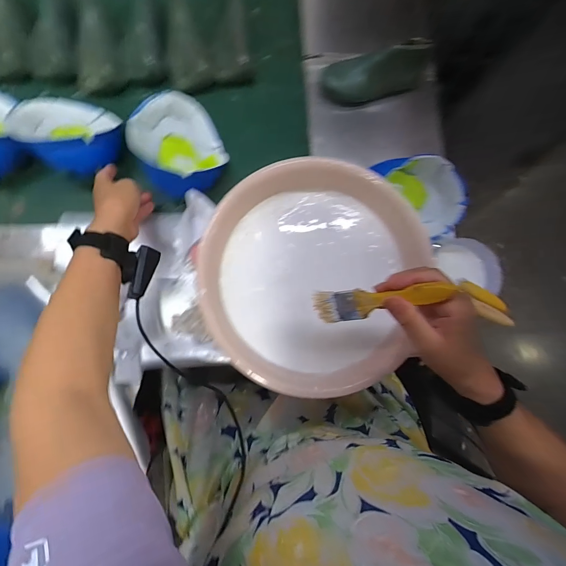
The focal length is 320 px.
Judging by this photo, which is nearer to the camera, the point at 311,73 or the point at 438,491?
the point at 438,491

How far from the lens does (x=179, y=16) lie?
0.57 meters

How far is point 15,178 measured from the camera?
0.56 meters

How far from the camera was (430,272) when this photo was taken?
0.31 metres

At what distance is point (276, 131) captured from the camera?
592 millimetres

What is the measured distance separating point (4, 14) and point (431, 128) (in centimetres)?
78.6

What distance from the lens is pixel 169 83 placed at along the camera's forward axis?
23.64 inches

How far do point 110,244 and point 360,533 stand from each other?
1.255ft

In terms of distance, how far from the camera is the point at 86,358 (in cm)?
29.9

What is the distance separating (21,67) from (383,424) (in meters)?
0.89

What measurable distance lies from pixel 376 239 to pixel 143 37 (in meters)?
0.53

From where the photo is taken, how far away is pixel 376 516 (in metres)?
0.26

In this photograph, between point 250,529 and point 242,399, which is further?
point 242,399

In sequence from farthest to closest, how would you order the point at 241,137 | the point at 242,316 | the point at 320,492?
the point at 241,137 > the point at 242,316 > the point at 320,492

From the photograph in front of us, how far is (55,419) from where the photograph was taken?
10.21 inches

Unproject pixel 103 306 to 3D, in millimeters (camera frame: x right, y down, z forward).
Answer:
(-192, 25, 342)

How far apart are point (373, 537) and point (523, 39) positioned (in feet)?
3.17

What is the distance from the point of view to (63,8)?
0.55m

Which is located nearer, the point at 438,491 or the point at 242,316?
the point at 438,491

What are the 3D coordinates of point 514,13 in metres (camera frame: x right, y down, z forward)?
(0.541, -0.632, 0.745)

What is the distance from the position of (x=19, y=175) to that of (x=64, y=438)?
51.8 cm

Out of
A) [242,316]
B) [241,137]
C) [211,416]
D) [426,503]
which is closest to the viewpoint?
[426,503]

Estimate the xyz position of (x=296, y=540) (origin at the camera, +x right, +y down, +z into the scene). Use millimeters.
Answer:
(11, 203, 251)
